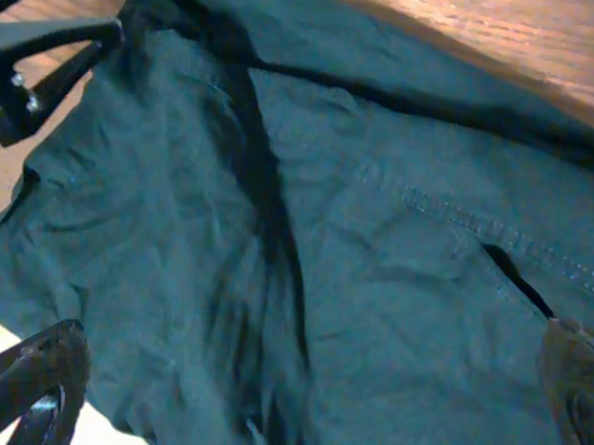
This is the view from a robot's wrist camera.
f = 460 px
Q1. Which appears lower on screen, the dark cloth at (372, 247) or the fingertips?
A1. the fingertips

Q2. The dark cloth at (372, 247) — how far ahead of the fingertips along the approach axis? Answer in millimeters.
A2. 150

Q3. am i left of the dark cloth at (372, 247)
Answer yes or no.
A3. yes

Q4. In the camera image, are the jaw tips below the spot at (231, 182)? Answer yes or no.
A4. yes

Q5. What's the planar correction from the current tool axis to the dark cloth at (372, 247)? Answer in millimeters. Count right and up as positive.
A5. [34, -66]

